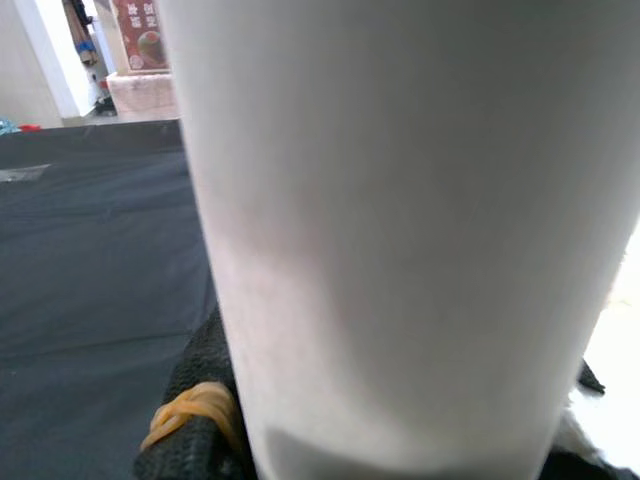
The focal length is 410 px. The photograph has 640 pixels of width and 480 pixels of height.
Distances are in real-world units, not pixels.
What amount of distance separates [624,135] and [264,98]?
35 mm

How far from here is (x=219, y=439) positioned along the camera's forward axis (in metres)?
0.06

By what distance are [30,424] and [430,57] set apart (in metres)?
0.28

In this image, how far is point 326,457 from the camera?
0.06 meters

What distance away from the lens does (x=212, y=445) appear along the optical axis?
59 millimetres

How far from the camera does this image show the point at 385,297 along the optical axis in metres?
0.05

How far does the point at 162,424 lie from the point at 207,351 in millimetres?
12

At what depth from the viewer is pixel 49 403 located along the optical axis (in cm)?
23.0

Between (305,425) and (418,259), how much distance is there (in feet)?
0.10

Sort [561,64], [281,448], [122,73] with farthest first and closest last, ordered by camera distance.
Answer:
1. [122,73]
2. [281,448]
3. [561,64]

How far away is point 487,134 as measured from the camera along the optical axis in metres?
0.04

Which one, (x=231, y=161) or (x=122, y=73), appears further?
(x=122, y=73)

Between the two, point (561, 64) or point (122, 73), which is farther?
point (122, 73)

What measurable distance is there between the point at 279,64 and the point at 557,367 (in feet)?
0.17

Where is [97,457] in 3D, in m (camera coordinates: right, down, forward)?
(-0.113, 0.113, 0.204)

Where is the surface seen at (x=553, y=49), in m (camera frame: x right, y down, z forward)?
(0.020, -0.016, 0.034)

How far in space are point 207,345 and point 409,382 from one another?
0.04 m

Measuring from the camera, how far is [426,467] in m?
0.06

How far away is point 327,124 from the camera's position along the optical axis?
0.129 ft

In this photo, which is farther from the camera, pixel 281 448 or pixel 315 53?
pixel 281 448

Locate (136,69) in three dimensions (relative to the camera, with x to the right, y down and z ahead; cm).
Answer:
(-50.4, -45.0, 110.3)

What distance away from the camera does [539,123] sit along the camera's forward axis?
0.04 meters

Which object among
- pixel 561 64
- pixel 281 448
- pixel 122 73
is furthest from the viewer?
pixel 122 73
